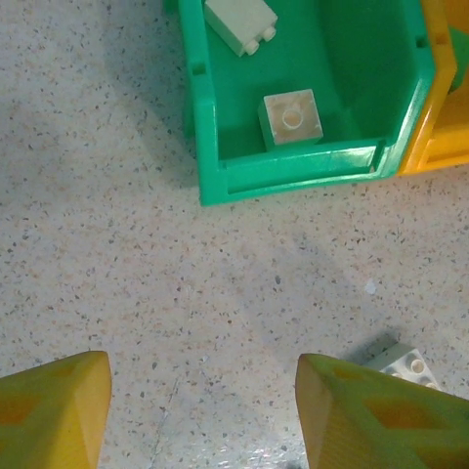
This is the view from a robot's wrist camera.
[request] Closer to the jaws, the longer white brick at (240, 21) or is it the square white brick at (290, 117)?
[reply] square white brick
[request] If the gripper moves 20 cm in the direction it points, is it still short of the green bin at (295, 174), or not? Write 1 for yes and 0 for no.
[reply] 0
[request] How much space is there between your fingertips and the white lego in centimeters? Just the number.
[reply] 19.1
[request] Would a 26 cm advance of the TCP along its approach vector fall short of the yellow-orange bin at (461, 150)? Write 1 for yes and 0 for no.
[reply] 0
[request] camera image wise should i go up or down to be aiming at the yellow-orange bin at (461, 150)
[reply] up
[request] Homework: in the wrist camera image, how far above or below the gripper axis is the green bin at (295, 174) in centimeters? Just the number. Positive means up.
[reply] +0.3
